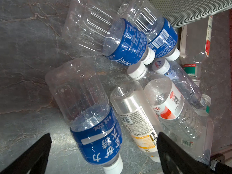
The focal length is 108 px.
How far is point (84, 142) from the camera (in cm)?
12.4
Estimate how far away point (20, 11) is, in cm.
14.8
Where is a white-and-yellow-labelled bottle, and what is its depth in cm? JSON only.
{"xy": [136, 120], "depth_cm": 16.7}
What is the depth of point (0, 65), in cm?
13.5
